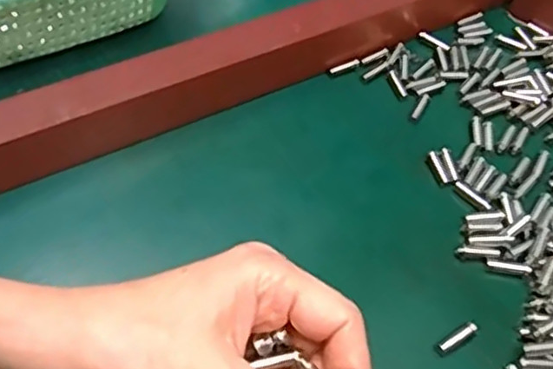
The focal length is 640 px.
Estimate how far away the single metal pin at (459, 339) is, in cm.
28.6
